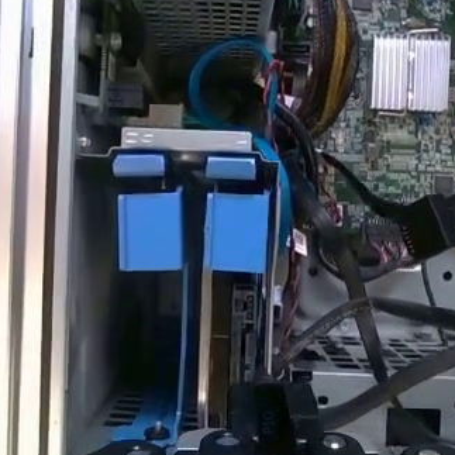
### Width of the black connector @ x=430, y=231 please. No need to be exact.
3 centimetres.

### How far does the camera sit from the black connector @ x=430, y=231? No need to be exact.
30 centimetres.

